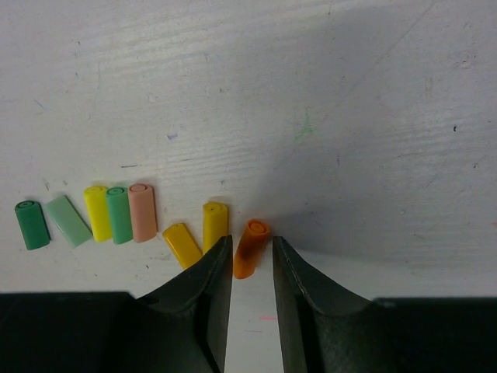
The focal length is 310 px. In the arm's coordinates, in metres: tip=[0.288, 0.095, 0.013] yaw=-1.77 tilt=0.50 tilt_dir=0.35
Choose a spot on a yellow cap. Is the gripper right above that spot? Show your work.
Yellow cap: at (182, 244)
Going straight down, the gripper lands at: (251, 228)
Offset right in the image: about -0.038 m
Offset up in the image: about -0.016 m
Image right, in the arm's axes = (cos(yaw), sin(yaw)) = (cos(-1.77), sin(-1.77)) = (-0.198, -0.980)
Image up, in the arm's axes = (-sin(yaw), cos(yaw)) = (0.980, -0.198)
Move = offset right * image right + offset up * image up = -0.038 * (-0.198, -0.980) + (-0.016) * (0.980, -0.198) = (-0.008, 0.040) m
Target = tip + move = (0.288, 0.095) + (-0.008, 0.040) = (0.280, 0.135) m
Length of the move = sqrt((-0.008)^2 + 0.040^2) = 0.041 m
Lined up (within 0.02 m)? 0.041 >= 0.02, so no
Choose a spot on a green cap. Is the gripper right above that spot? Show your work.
Green cap: at (29, 217)
Going straight down, the gripper lands at: (251, 228)
Offset right in the image: about -0.142 m
Offset up in the image: about -0.015 m, after correcting for the viewing angle (in raw pixels, the point is above the landing spot)
Image right, in the arm's axes = (cos(yaw), sin(yaw)) = (cos(-1.77), sin(-1.77)) = (-0.198, -0.980)
Image up, in the arm's axes = (-sin(yaw), cos(yaw)) = (0.980, -0.198)
Move = offset right * image right + offset up * image up = -0.142 * (-0.198, -0.980) + (-0.015) * (0.980, -0.198) = (0.013, 0.142) m
Target = tip + move = (0.288, 0.095) + (0.013, 0.142) = (0.301, 0.237) m
Length of the move = sqrt(0.013^2 + 0.142^2) = 0.143 m
Lined up (within 0.02 m)? 0.143 >= 0.02, so no
